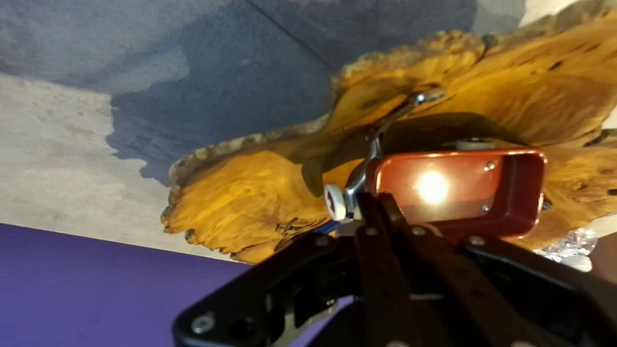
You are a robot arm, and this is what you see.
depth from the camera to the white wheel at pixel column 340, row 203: 0.186 m
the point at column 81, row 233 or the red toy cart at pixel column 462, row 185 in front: the red toy cart at pixel column 462, row 185
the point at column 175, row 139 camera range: 0.192 m
